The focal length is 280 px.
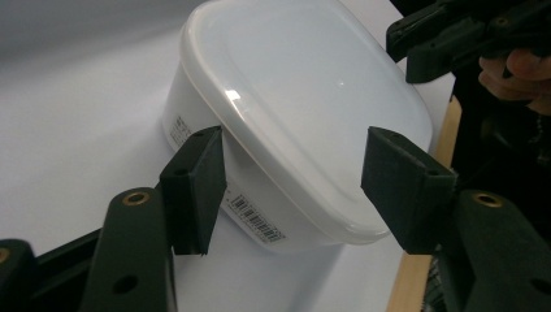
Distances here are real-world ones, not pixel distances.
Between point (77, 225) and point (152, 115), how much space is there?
0.200ft

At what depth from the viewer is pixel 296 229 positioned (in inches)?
4.45

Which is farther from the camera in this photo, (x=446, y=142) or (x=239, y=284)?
(x=446, y=142)

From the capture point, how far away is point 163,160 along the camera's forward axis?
0.136m

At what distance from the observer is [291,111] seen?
4.10 inches

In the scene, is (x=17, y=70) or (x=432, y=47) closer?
(x=17, y=70)

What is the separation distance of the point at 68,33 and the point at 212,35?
90mm

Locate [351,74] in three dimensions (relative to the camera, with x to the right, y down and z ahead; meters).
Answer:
(0.037, -0.040, 0.139)

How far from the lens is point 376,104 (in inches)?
5.47

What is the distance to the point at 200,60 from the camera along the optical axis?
0.092 m

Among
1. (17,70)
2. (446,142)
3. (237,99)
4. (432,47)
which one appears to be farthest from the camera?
(446,142)

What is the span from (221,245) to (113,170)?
0.058 meters

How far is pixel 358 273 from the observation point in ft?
0.562

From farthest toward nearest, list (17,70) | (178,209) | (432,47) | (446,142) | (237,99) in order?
(446,142) > (432,47) > (17,70) > (237,99) > (178,209)

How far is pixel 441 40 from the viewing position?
0.152 metres

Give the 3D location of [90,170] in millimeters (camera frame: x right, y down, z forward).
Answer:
(-78, 6, 117)

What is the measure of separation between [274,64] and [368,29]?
10.93 inches

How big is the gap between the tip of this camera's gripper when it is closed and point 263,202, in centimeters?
2.2

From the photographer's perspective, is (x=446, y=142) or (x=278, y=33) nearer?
(x=278, y=33)

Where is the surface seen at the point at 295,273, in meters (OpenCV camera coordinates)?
(0.010, 0.062, 0.148)

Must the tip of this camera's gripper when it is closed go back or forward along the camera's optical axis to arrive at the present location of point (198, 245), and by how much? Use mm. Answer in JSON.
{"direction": "back", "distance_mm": 38}

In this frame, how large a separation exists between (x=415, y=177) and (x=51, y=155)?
0.132 meters

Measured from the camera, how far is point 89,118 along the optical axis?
0.412ft

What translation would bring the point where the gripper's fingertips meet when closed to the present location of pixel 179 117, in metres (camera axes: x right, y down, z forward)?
(-0.049, -0.018, 0.004)

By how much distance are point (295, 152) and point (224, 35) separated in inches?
1.97

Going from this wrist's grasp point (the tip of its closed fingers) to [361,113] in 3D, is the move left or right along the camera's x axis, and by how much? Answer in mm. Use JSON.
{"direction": "right", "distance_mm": 30}

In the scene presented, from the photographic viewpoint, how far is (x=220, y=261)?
130 millimetres
